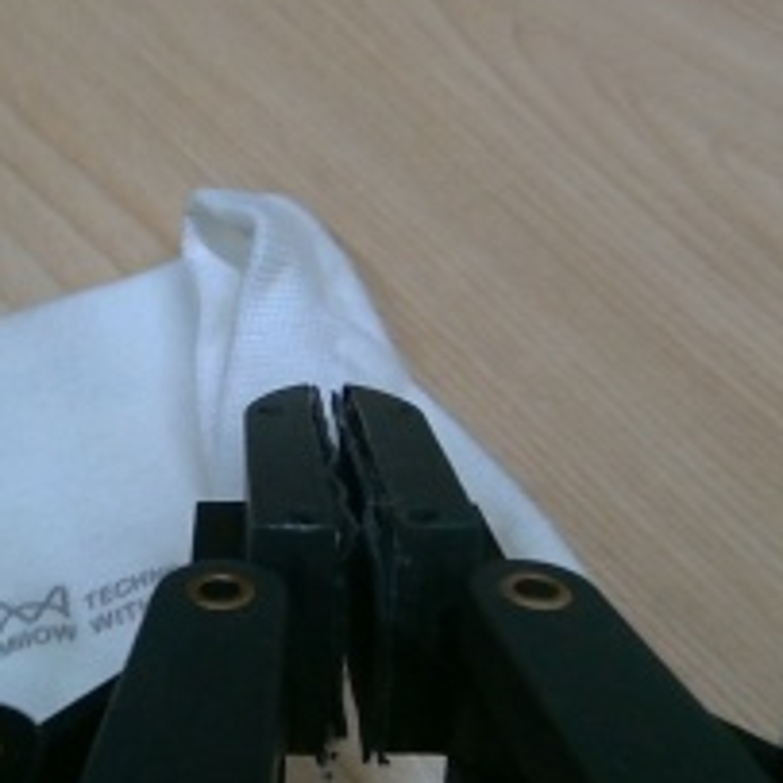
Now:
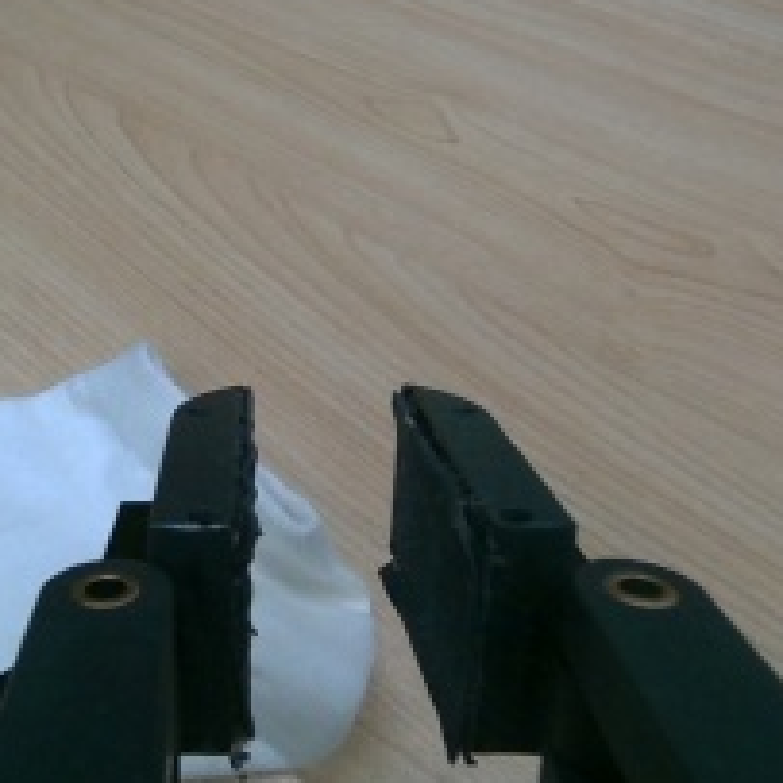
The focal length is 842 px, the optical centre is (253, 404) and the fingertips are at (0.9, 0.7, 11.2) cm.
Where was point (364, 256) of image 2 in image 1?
[737, 178]
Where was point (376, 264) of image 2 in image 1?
[753, 190]
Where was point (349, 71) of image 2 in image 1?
out of view
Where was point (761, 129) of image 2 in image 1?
out of view
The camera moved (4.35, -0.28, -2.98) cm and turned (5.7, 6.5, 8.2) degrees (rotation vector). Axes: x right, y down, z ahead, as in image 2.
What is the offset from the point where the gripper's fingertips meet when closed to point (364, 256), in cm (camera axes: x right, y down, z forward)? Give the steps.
Match in image 1: (737, 178)
Lens distortion: small
With the camera's turn undone = (737, 178) rotated by (-5.7, -6.5, -8.2) degrees = (580, 220)
Parallax in x = 580 - 364 = 216 px
Pixels from centre = 580 - 253 = 327 px
Depth = (focal length · move right - pixels from centre · move ahead) / parallax = (842 · 4.35 - 327 · (-2.98)) / 216 = (3662.7 - (-974.46)) / 216 = 4637.16 / 216 = 21.5 cm
Right of the camera = (x - centre x) · depth / focal length = (364 - 253) · 21.5 / 842 = 2.8 cm
Down from the camera = (y - centre y) · depth / focal length = (256 - 404) · 21.5 / 842 = -3.8 cm
From the fingertips = (right, down, depth) - fingertips = (2.8, -3.8, 21.5) - (0.9, 0.7, 11.2) = (1.9, -4.5, 10.3) cm
Between the fingers? no
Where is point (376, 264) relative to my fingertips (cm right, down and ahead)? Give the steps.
Match in image 1: (753, 190)
Lens distortion: small
With the camera's turn undone = (753, 190) rotated by (-5.7, -6.5, -8.2) degrees = (596, 229)
Parallax in x = 596 - 376 = 220 px
Pixels from centre = 596 - 253 = 343 px
Depth = (focal length · move right - pixels from centre · move ahead) / parallax = (842 · 4.35 - 343 · (-2.98)) / 220 = (3662.7 - (-1022.14)) / 220 = 4684.84 / 220 = 21.3 cm
Right of the camera = (x - centre x) · depth / focal length = (376 - 253) · 21.3 / 842 = 3.1 cm
Down from the camera = (y - centre y) · depth / focal length = (264 - 404) · 21.3 / 842 = -3.5 cm
From the fingertips = (right, down, depth) - fingertips = (3.1, -3.5, 21.3) - (0.9, 0.7, 11.2) = (2.2, -4.2, 10.1) cm
Between the fingers? no
